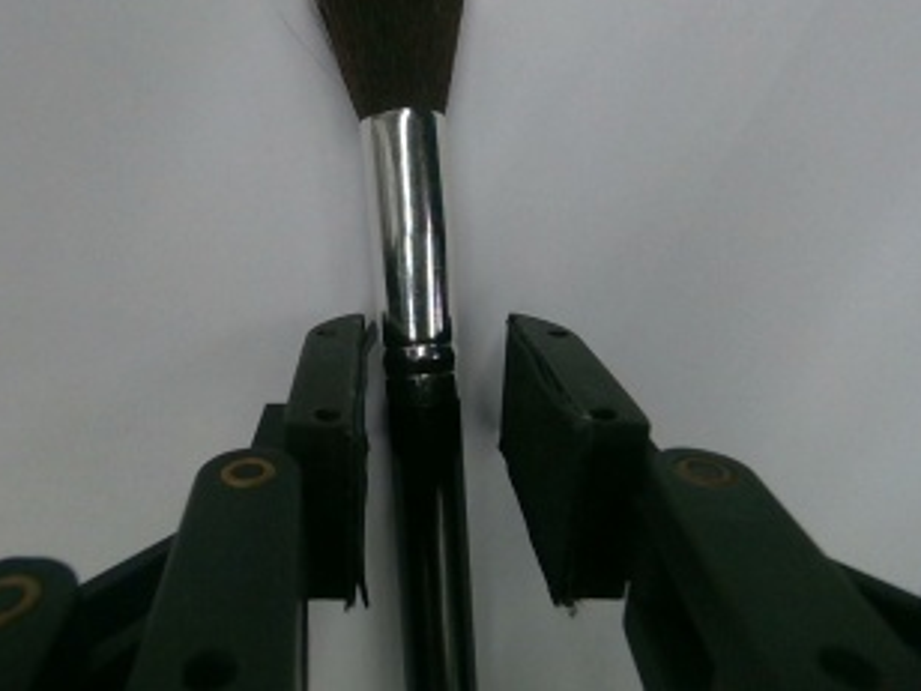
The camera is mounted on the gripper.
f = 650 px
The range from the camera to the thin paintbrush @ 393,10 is 9.8 centimetres.
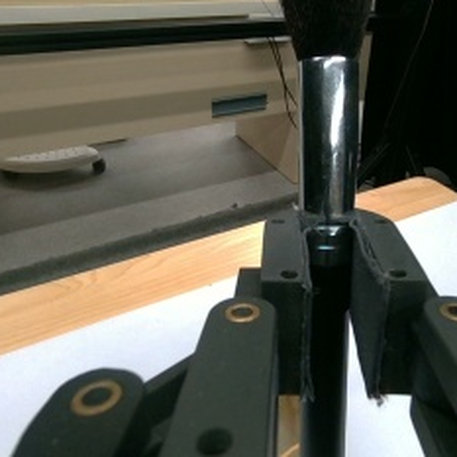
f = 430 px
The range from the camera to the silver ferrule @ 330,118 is 8.0 centimetres.
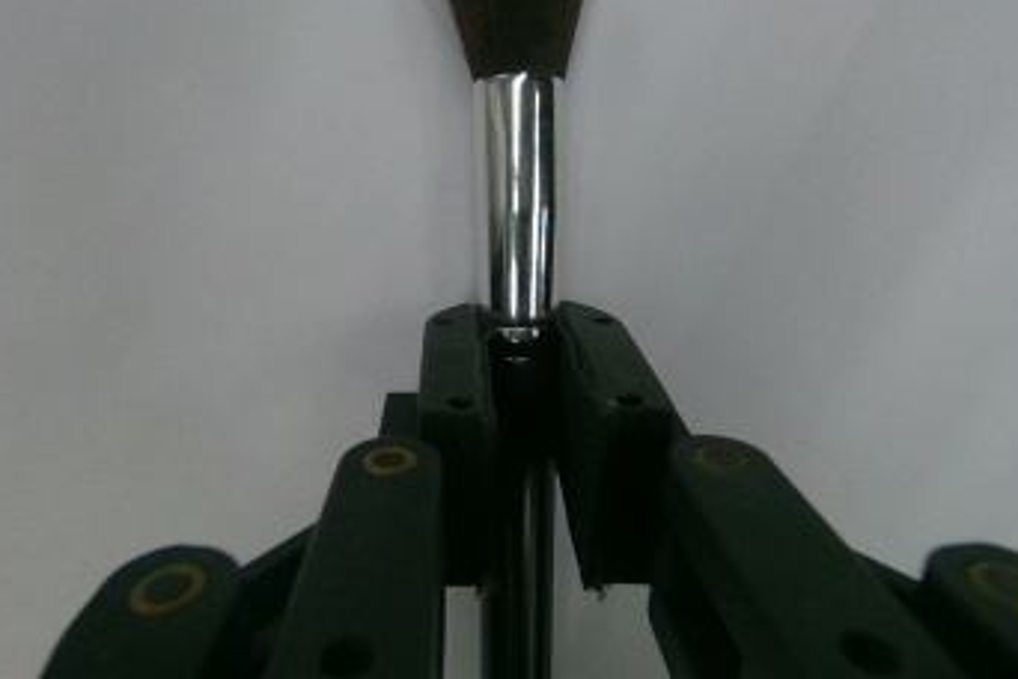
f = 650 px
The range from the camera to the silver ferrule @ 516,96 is 8.3 centimetres.
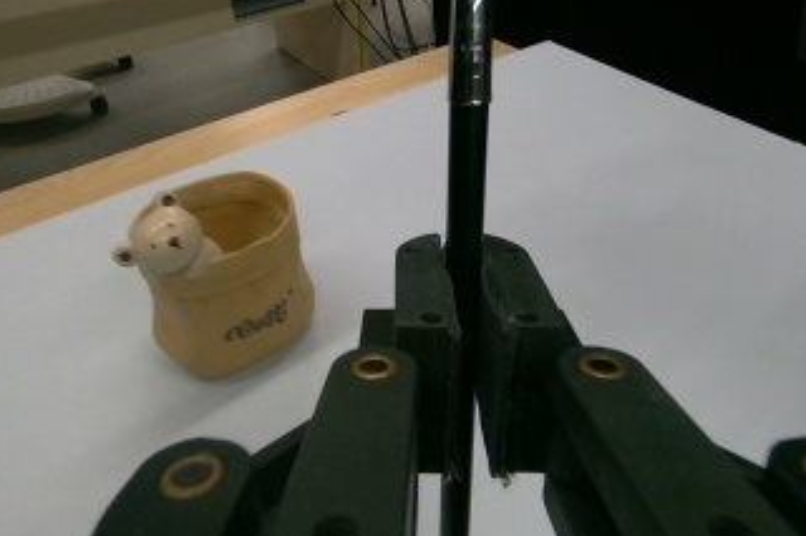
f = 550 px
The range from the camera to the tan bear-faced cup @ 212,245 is 23.9 centimetres.
